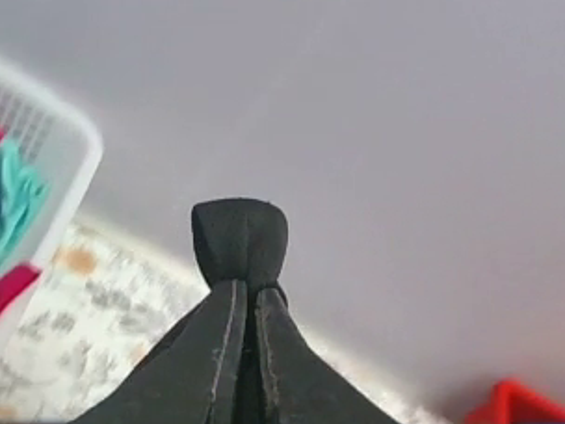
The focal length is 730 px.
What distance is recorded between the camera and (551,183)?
59.2 cm

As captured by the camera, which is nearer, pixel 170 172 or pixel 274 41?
pixel 274 41

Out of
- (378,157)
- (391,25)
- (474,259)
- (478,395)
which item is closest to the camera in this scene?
(391,25)

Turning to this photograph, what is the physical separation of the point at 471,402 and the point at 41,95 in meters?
0.57

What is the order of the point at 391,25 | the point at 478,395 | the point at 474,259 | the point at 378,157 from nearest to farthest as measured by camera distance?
1. the point at 391,25
2. the point at 378,157
3. the point at 474,259
4. the point at 478,395

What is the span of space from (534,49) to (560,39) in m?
0.02

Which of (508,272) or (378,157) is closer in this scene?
(378,157)

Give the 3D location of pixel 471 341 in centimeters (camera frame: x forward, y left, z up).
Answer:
(75.9, -19.4, -13.3)

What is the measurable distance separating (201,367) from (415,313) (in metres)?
0.67

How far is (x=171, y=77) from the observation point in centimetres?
59.3

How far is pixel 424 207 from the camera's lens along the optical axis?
0.64 metres

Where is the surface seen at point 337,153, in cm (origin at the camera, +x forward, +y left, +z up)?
(61.4, -4.5, 4.9)

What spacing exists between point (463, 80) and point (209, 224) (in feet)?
1.40

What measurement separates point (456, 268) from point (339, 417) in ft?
2.05

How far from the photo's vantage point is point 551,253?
64.7cm

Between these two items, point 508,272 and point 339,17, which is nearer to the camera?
point 339,17

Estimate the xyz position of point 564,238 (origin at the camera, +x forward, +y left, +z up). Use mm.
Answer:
(631, -240, -23)

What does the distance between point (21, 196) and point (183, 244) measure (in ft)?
0.57

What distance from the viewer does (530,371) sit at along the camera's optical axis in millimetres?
773

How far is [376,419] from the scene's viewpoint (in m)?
0.08

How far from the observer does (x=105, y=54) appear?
59.1 cm

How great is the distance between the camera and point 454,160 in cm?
59.6

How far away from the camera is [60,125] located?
63.4 centimetres
